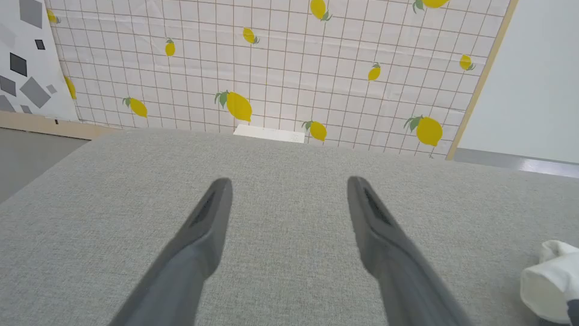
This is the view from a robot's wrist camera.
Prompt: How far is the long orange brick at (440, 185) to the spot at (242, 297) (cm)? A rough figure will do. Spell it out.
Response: Can't see any long orange brick.

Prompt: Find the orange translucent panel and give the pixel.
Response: Not in this picture.

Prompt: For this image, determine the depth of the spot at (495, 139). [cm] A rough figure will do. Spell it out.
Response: One hundred nine centimetres.

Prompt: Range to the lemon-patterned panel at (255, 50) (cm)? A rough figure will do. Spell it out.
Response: Eighty-four centimetres.

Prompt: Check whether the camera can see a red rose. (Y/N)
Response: N.

